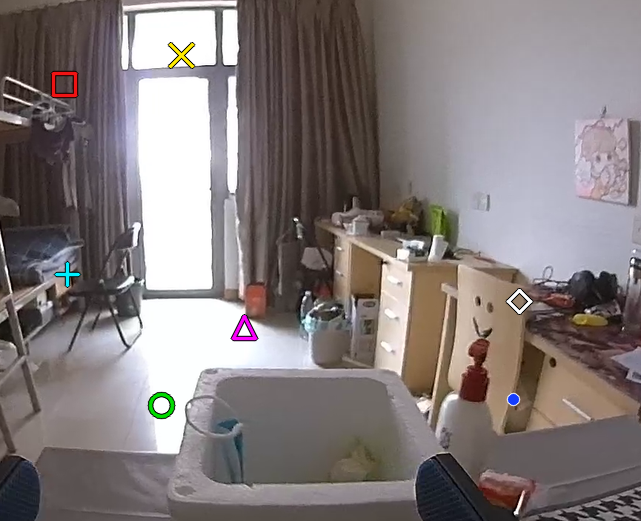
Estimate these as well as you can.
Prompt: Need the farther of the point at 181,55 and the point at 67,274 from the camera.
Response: point at 181,55

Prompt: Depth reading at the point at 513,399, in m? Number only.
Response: 1.14

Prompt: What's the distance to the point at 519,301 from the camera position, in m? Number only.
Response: 1.10

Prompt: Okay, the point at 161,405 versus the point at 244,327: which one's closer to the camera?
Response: point at 161,405

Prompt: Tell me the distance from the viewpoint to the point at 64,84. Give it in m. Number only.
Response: 3.16

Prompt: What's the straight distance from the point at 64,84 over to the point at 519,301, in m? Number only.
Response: 3.65

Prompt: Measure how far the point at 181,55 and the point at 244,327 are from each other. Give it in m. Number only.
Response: 2.39

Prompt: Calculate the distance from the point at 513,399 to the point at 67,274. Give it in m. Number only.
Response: 3.11

